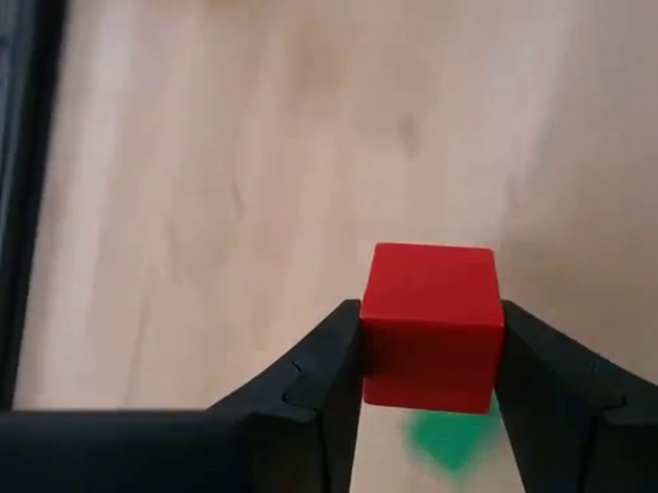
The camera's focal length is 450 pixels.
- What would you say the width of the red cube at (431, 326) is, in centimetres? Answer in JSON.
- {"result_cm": 3}
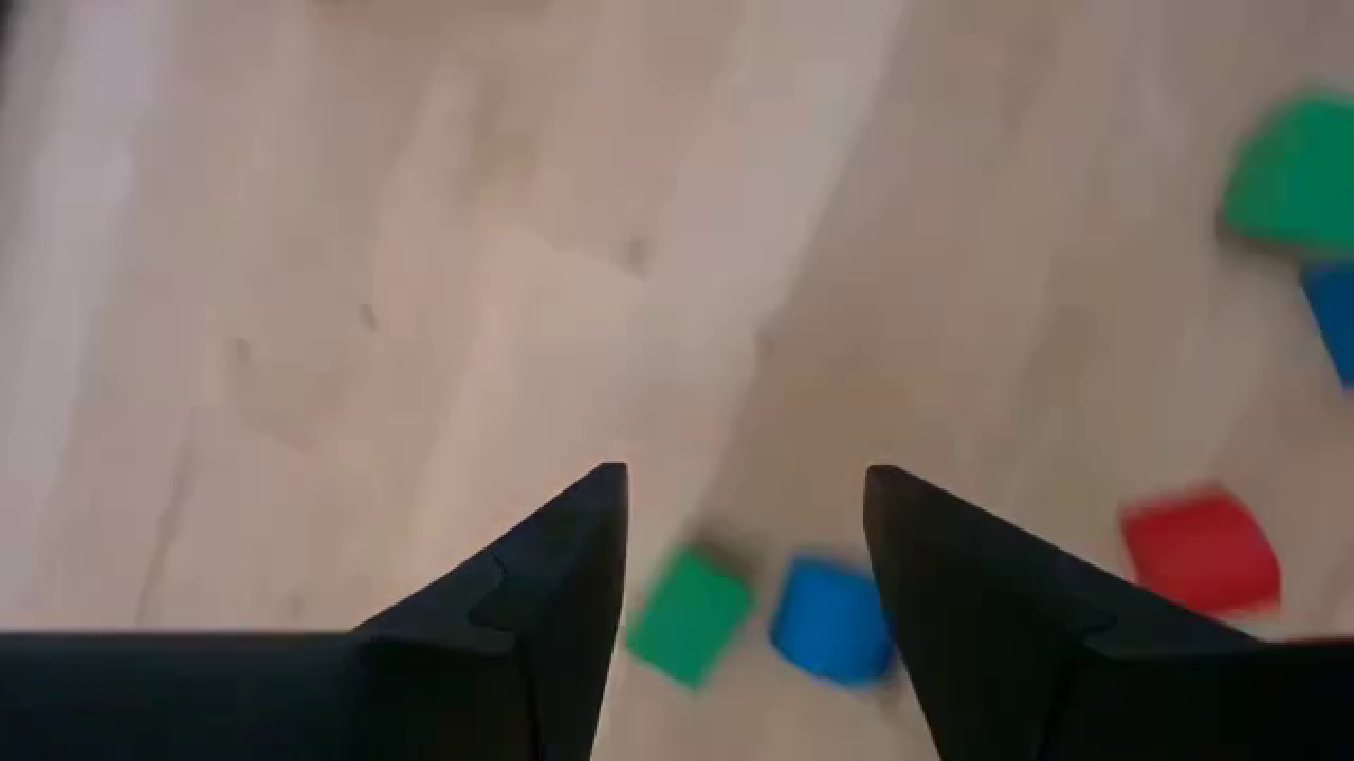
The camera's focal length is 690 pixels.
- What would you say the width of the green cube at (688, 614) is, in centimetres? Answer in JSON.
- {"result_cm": 3}
